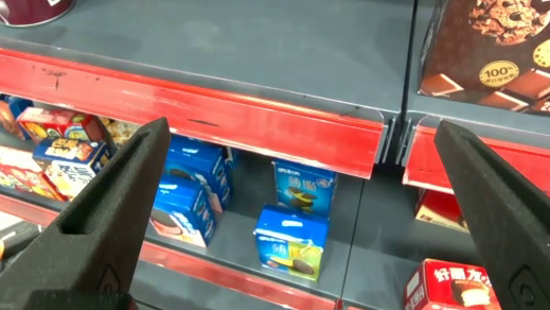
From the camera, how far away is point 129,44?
0.943 ft

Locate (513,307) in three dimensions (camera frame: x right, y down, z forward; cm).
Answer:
(5.7, 3.7, 8.3)

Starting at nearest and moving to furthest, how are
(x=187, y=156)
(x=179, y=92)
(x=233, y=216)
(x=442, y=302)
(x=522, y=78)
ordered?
(x=522, y=78) → (x=179, y=92) → (x=442, y=302) → (x=187, y=156) → (x=233, y=216)

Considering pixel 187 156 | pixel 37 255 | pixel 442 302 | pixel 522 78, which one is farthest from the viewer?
pixel 187 156

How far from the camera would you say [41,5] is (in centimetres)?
30.5

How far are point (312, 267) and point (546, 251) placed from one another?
480 mm

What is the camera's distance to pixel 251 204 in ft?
2.14

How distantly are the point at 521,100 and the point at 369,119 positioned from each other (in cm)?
9.1

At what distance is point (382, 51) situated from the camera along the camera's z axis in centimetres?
26.4

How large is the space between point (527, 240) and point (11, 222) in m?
0.92

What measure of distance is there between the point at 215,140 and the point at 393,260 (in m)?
0.43

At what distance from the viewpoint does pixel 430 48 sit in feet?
0.66

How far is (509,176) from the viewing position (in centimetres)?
9.2

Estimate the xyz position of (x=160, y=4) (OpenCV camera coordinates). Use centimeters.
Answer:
(-11.0, -14.4, 32.7)

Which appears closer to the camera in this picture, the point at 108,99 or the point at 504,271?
the point at 504,271

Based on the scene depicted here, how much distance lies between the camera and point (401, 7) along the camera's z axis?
302 millimetres

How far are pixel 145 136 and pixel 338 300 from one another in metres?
0.53

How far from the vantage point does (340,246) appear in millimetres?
601

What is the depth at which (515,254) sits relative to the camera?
0.08 metres

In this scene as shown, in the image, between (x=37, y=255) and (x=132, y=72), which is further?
(x=132, y=72)

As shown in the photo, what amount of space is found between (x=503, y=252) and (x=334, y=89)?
169mm

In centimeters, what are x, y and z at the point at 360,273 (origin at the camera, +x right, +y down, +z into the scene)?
(14.1, 19.3, 57.2)

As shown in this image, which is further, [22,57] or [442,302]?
[442,302]
